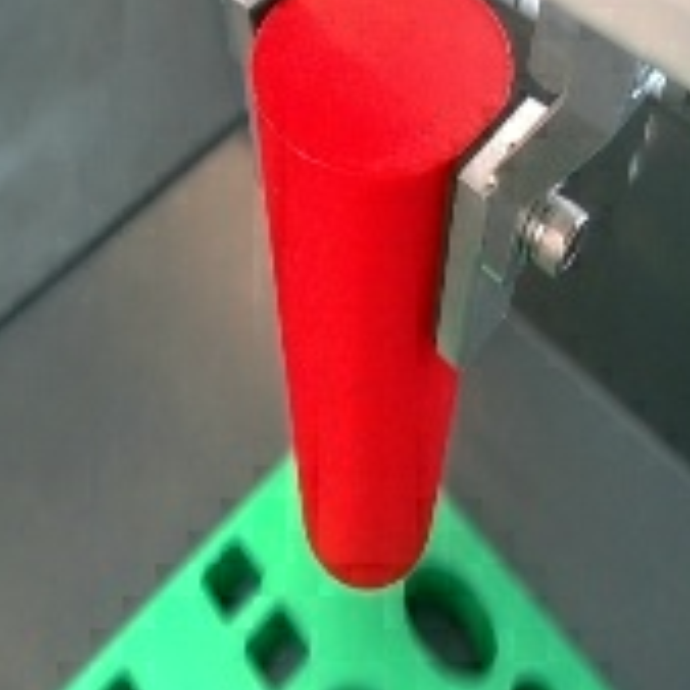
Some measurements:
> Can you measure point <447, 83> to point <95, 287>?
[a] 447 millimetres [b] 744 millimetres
[a] 447 millimetres
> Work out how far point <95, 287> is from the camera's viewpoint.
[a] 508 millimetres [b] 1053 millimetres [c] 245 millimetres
[a] 508 millimetres
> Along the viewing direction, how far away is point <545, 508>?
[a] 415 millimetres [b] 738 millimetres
[a] 415 millimetres
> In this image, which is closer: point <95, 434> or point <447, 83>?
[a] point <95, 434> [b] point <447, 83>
[b] point <447, 83>
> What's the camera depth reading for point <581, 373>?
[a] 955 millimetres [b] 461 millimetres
[b] 461 millimetres
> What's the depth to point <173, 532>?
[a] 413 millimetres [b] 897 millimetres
[a] 413 millimetres
